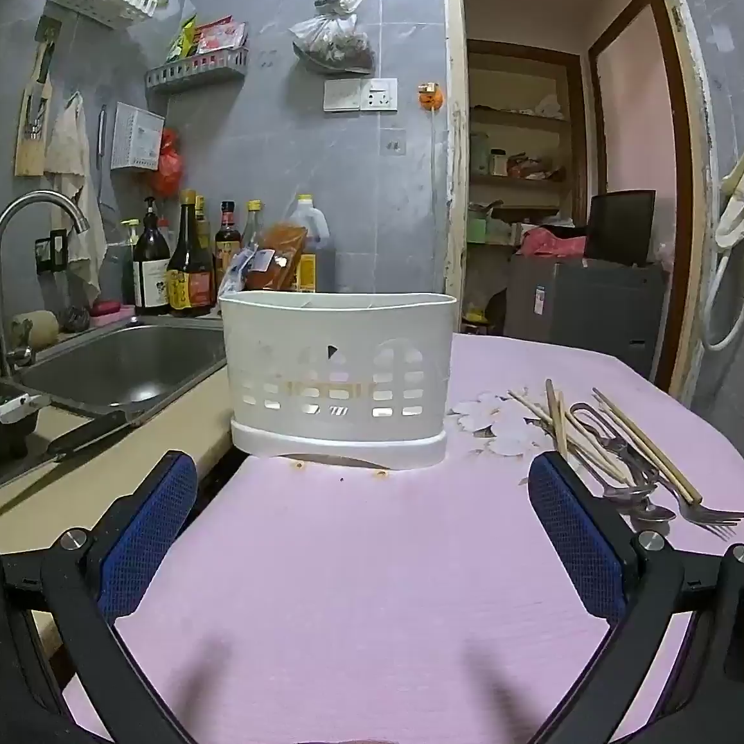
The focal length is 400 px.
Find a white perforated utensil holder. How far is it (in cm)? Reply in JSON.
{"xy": [347, 376], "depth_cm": 28.1}
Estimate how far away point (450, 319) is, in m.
0.28
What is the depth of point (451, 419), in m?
0.38
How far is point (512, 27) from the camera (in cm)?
156.7
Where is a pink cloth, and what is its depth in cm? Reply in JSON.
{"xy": [329, 603], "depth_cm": 16.7}
